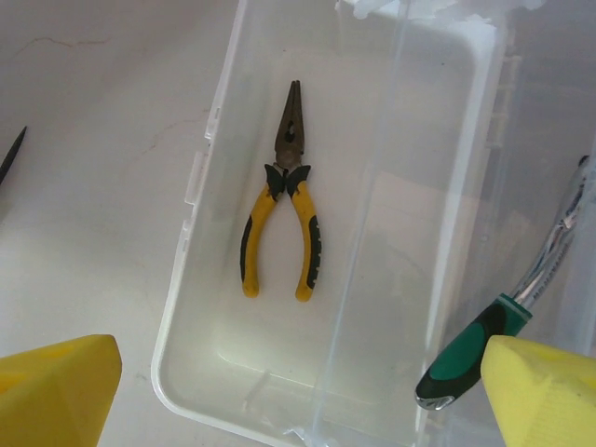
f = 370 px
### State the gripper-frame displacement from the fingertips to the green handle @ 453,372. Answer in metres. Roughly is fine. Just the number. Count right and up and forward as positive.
0.07, -0.06, 0.05

